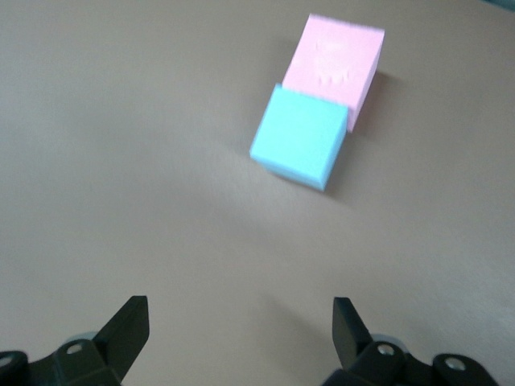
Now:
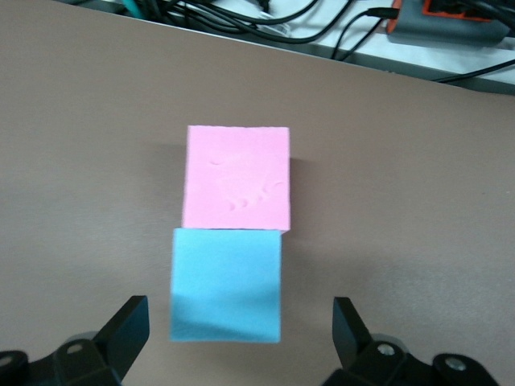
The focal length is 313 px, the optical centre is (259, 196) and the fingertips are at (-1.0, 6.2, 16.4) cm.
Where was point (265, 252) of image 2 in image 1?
[331, 121]
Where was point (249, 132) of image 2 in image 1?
[352, 30]
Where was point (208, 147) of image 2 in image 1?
[317, 34]
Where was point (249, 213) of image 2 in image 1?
[330, 89]
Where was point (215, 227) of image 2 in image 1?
[303, 92]
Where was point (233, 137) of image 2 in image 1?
[339, 31]
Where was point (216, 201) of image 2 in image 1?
[310, 73]
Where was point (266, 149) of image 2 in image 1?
[361, 45]
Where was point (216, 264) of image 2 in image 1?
[294, 119]
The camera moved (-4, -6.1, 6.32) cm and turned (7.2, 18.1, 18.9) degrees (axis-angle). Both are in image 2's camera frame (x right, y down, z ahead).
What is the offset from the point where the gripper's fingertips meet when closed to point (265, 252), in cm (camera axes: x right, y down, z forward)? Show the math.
In image 1: (331, 121)
Lens distortion: small
Corrected for the turn = (331, 121) rotated by (-7.2, -18.1, -18.9) degrees = (211, 159)
Shift in y = 159 - 252 = -93 px
Pixels from centre = 159 - 196 = -37 px
Depth = (focal length · move down - pixels from centre · move ahead) / shift = (313 · (-6.1) - (-37) · 6.32) / (-93) = (-1909.3 - (-233.84)) / (-93) = -1675.46 / (-93) = 18.0 cm
Right of the camera = (x - centre x) · depth / focal length = (265 - 259) · 18.0 / 313 = 0.3 cm
Down from the camera = (y - centre y) · depth / focal length = (252 - 196) · 18.0 / 313 = 3.2 cm
Offset = (right, down, depth) - fingertips = (0.3, 3.2, 18.0) - (-1.0, 6.2, 16.4) = (1.3, -3.0, 1.6) cm
Would closing now pinch that exact spot? no
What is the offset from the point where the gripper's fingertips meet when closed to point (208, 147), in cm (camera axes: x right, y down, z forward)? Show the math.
In image 1: (317, 34)
Lens distortion: small
Corrected for the turn = (317, 34) rotated by (-7.2, -18.1, -18.9) degrees = (171, 85)
Shift in y = 85 - 147 = -62 px
Pixels from centre = 85 - 196 = -111 px
Depth = (focal length · move down - pixels from centre · move ahead) / shift = (313 · (-6.1) - (-111) · 6.32) / (-62) = (-1909.3 - (-701.52)) / (-62) = -1207.78 / (-62) = 19.5 cm
Right of the camera = (x - centre x) · depth / focal length = (208 - 259) · 19.5 / 313 = -3.2 cm
Down from the camera = (y - centre y) · depth / focal length = (147 - 196) · 19.5 / 313 = -3.1 cm
Offset = (right, down, depth) - fingertips = (-3.2, -3.1, 19.5) - (-1.0, 6.2, 16.4) = (-2.2, -9.3, 3.1) cm
Would closing now pinch that exact spot? no
